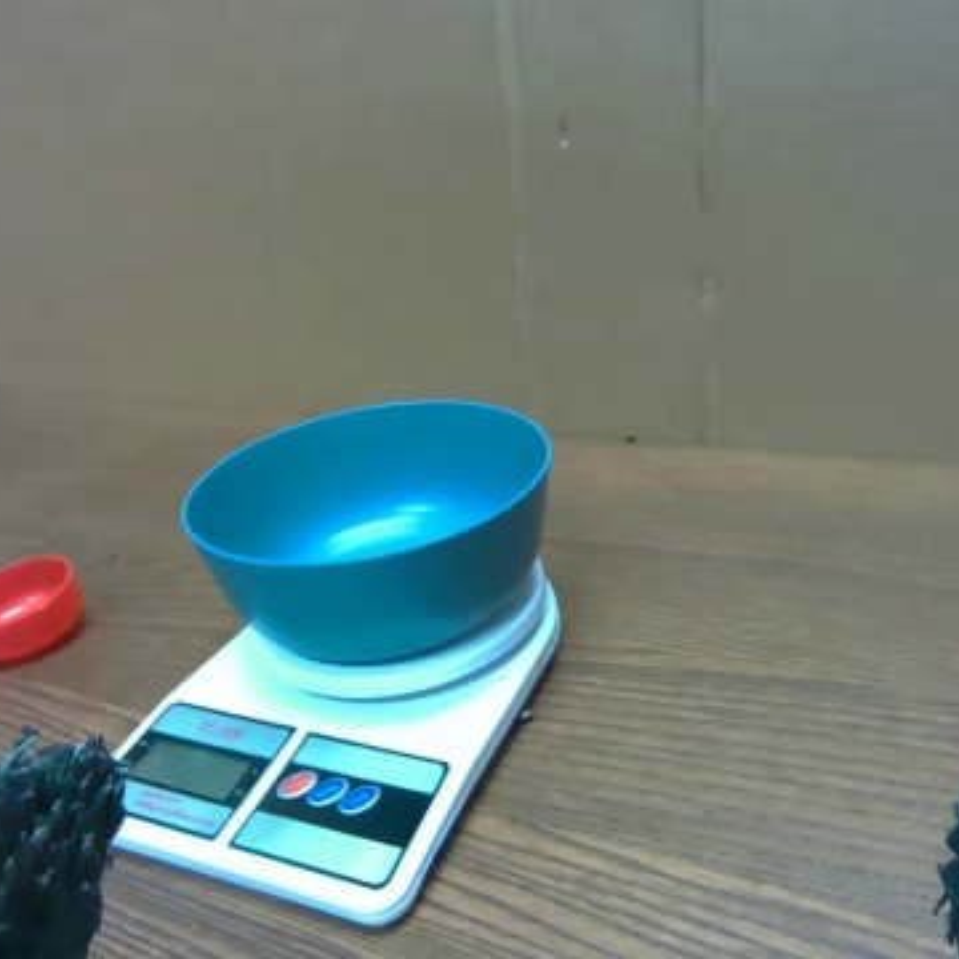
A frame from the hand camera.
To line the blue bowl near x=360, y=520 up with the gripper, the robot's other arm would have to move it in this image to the right.
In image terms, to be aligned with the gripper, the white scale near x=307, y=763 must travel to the right.
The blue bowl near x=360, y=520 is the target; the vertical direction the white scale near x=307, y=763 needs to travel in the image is up.
